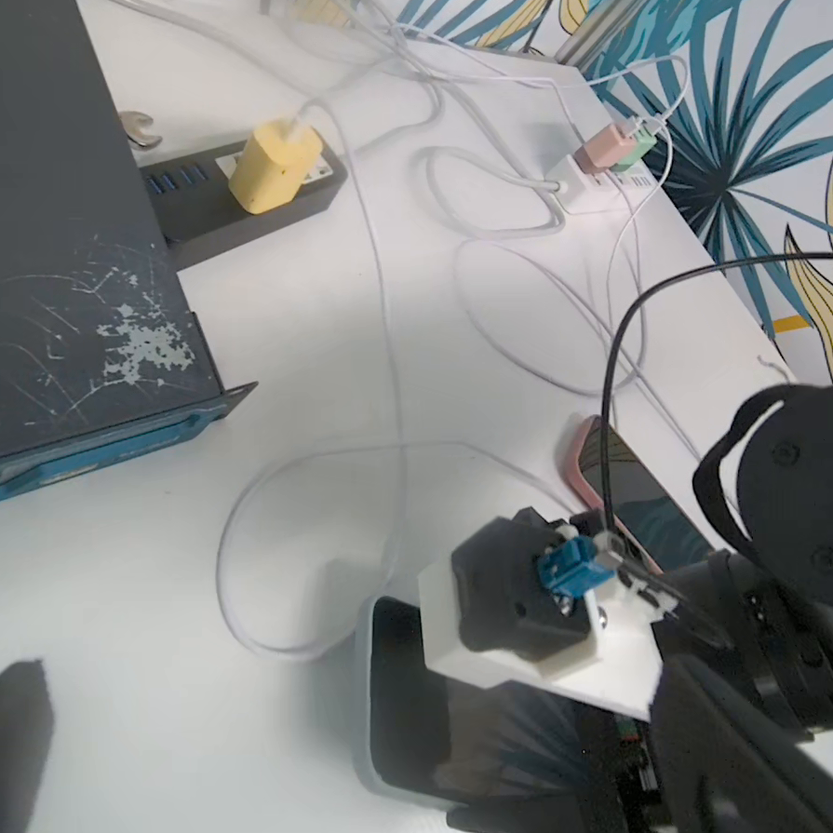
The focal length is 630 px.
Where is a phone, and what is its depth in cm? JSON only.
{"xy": [651, 512], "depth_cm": 46.2}
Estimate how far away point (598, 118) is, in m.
0.83
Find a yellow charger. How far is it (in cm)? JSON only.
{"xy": [286, 148], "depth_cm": 35.4}
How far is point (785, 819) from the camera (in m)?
0.07
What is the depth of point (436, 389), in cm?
42.7
